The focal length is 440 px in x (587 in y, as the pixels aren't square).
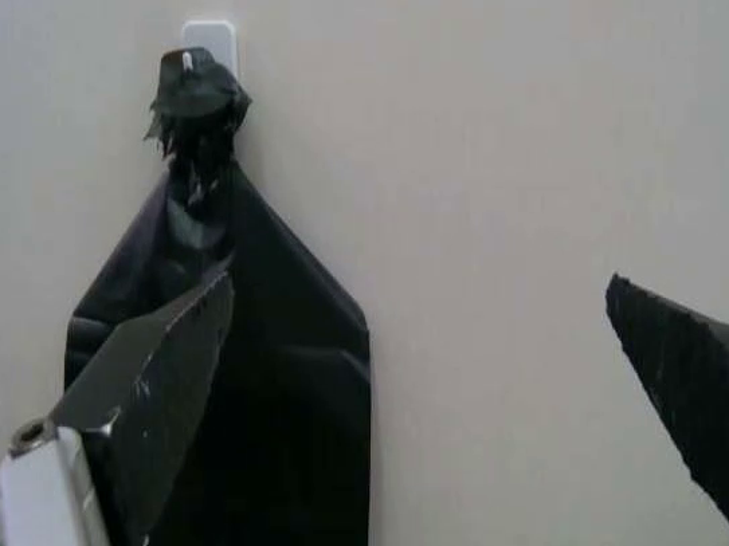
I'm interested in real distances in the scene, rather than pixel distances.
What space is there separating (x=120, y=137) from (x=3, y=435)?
296mm

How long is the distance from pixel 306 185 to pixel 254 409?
15.8 centimetres

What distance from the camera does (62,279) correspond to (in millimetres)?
442

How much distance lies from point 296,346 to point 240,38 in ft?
0.678

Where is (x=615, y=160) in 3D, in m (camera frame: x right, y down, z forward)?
(0.196, -0.066, 0.336)

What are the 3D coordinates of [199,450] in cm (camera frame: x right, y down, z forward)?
(-15.4, 12.4, 40.7)

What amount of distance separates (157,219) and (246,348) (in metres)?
0.117

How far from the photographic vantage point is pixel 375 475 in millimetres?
408

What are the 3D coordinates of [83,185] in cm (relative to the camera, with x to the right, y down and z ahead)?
(-27.2, -6.3, 42.4)

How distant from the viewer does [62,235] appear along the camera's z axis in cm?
43.5

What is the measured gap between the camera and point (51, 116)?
1.383 ft

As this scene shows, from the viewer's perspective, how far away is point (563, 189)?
0.346 m

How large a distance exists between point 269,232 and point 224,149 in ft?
0.205

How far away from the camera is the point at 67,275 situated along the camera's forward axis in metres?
0.440

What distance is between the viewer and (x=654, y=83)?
32.4cm

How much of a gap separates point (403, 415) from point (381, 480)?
5.4 centimetres

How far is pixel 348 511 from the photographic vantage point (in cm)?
38.9

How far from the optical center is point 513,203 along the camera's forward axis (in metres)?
0.354
